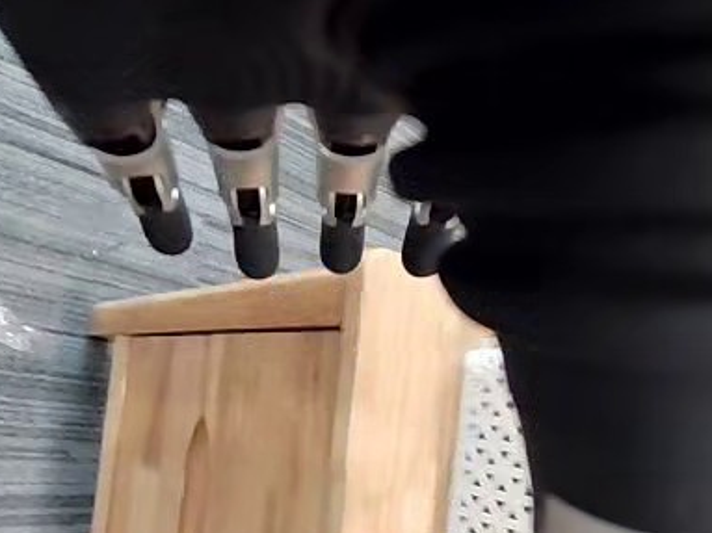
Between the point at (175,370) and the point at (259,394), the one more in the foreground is the point at (259,394).
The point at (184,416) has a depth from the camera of 45.3 cm.
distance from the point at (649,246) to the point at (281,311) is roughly 33.6 cm
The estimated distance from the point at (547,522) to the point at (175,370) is 45.2 cm.
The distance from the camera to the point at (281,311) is 37.7 cm.
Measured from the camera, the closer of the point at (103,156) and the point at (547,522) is the point at (547,522).
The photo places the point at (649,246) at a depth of 5.2 cm.
